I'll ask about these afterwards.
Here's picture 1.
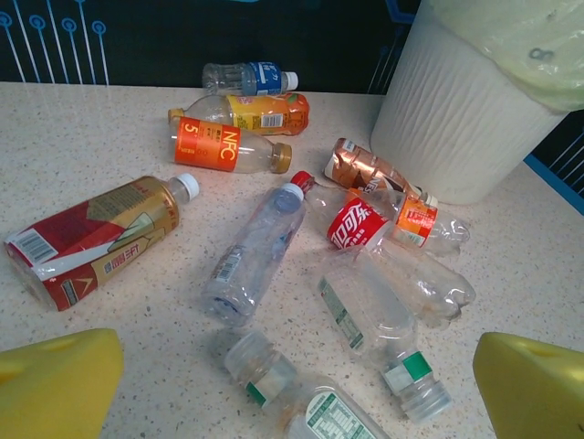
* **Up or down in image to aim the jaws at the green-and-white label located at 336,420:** Down.
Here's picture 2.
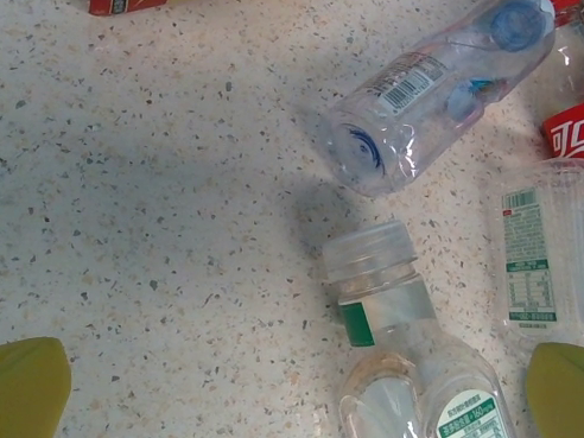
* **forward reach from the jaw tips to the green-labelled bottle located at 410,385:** 0.06m.
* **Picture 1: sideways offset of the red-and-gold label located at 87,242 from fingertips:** Left: 0.18m.
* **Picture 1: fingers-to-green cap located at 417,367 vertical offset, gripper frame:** Down: 0.18m.
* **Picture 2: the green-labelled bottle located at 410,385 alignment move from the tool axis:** Right: 0.04m; down: 0.07m.
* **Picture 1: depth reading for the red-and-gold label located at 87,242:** 0.29m.
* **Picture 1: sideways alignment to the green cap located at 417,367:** Right: 0.10m.
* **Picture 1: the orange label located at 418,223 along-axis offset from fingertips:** 0.32m.
